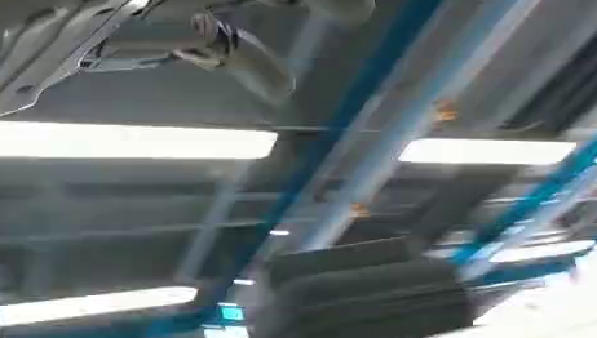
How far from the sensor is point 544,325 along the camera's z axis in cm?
34.1

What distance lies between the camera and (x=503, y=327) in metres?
0.330

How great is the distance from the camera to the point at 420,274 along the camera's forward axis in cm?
49.4

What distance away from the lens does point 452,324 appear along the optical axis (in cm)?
48.5
